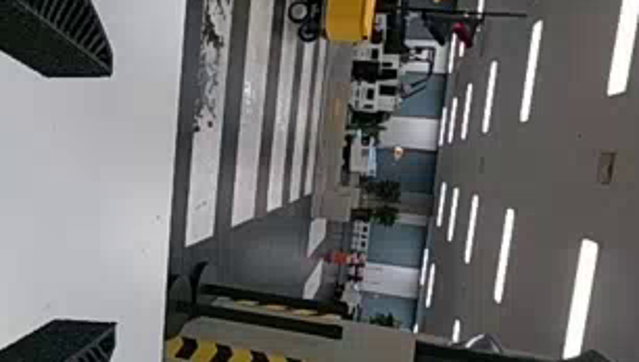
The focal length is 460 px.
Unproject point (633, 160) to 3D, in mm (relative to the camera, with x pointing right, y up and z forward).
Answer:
(2198, 143, 3362)

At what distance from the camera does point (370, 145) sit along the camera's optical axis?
9.360 meters

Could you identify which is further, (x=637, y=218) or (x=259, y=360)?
(x=637, y=218)

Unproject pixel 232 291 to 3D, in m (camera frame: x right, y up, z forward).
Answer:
(-0.515, -0.655, 2.625)

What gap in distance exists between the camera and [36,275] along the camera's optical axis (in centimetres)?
33.6

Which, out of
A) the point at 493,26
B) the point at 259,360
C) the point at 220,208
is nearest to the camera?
the point at 259,360

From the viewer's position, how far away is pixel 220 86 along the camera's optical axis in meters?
2.642

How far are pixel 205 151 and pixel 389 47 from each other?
7760 millimetres

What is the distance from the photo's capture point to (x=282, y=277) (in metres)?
5.127

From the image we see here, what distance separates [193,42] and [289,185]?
265.6cm

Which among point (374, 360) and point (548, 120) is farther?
point (548, 120)

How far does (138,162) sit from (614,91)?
4.147 metres

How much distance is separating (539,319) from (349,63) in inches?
203.35

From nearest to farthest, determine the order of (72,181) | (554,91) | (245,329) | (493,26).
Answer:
(72,181)
(245,329)
(554,91)
(493,26)

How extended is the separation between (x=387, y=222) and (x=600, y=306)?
9098 millimetres

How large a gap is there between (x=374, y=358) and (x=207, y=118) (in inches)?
62.52

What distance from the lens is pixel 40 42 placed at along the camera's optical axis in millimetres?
172

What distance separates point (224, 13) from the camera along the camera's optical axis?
8.447 ft

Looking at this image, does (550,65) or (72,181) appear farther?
(550,65)

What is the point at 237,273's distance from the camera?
3362 millimetres

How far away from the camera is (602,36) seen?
4.138m

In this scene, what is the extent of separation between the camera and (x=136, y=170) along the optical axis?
1.535 feet

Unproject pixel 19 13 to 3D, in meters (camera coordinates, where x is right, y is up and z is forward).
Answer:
(-0.105, 0.059, 0.151)
